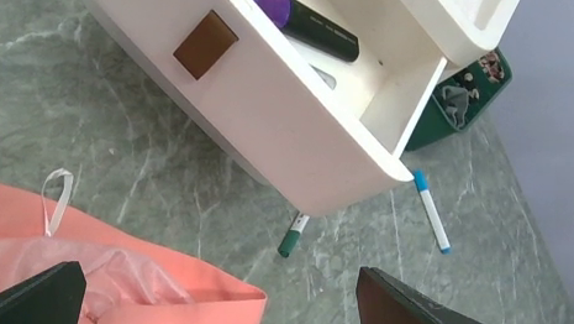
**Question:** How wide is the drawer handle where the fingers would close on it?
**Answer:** approximately 2.0 centimeters

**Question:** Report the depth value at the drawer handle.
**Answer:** approximately 25.8 centimeters

